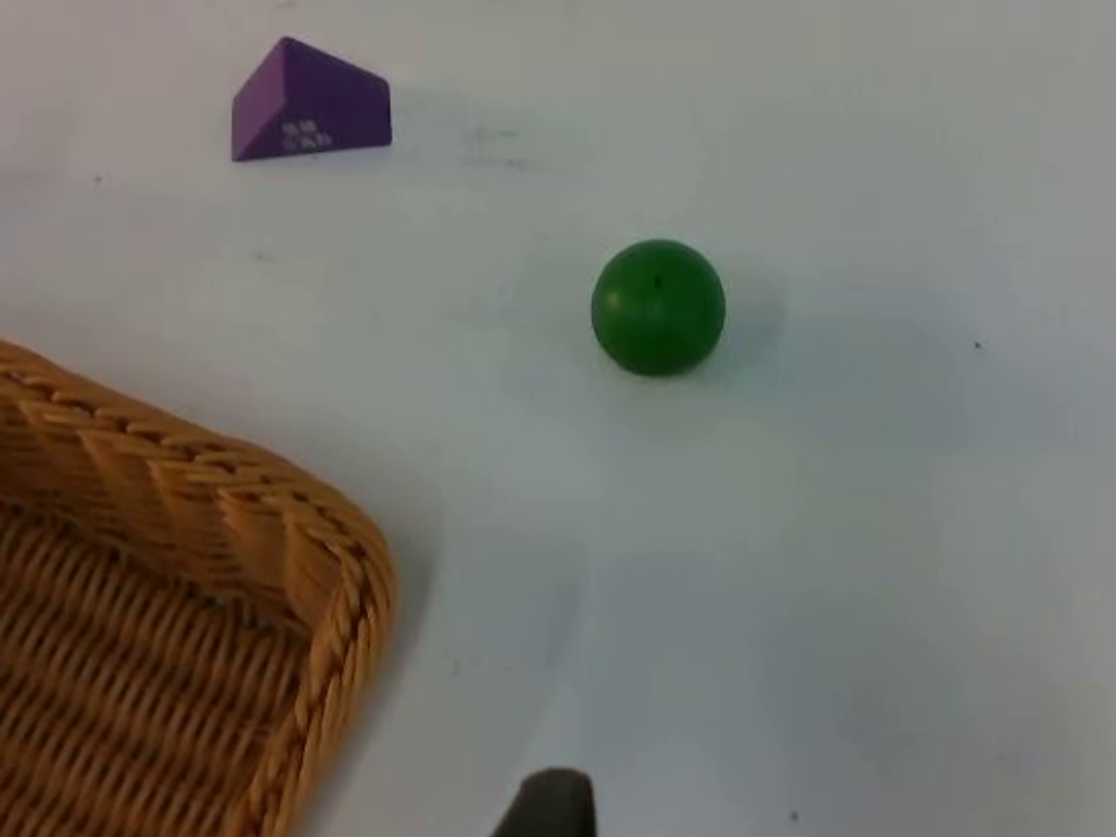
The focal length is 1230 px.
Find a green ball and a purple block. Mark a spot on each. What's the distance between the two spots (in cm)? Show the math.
Green ball: at (657, 299), depth ≈ 38.8 cm
Purple block: at (305, 102), depth ≈ 44.0 cm
Offset across the image ≈ 14.6 cm
Depth offset = 44.0 - 38.8 = 5.2 cm
Straight-line distance = sqrt(offset across the image^2 + depth offset^2) = sqrt(14.6^2 + 5.2^2) = 15.5 cm
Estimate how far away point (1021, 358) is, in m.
0.417
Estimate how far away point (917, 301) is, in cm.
42.7
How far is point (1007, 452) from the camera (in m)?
0.405
